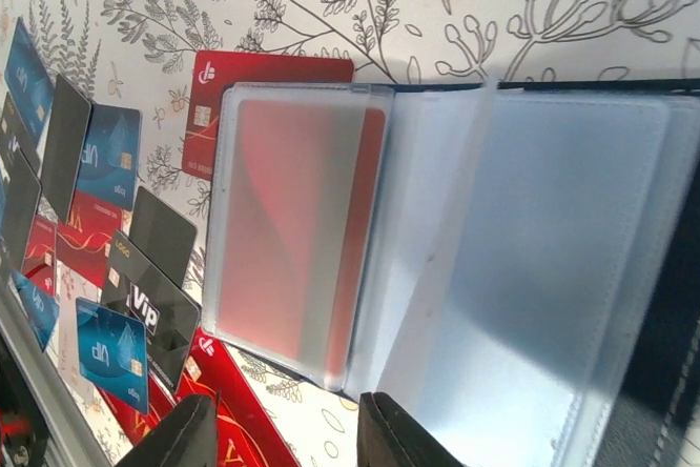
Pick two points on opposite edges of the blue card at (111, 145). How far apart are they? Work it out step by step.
True size ≈ 5.3 cm
Opposite edges: (103, 200), (117, 107)
Size in the image = √((117 - 103)² + (200 - 107)²) = 94 px
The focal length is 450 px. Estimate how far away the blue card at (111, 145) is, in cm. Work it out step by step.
Depth = focal length × true size / size in the image = 450 × 5.3 / 94 = 25.4 cm
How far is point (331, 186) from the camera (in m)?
0.142
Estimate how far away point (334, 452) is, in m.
0.165
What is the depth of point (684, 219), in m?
0.092
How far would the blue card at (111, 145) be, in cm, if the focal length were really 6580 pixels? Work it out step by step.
Depth = focal length × true size / size in the image = 6580 × 5.3 / 94 = 371.0 cm
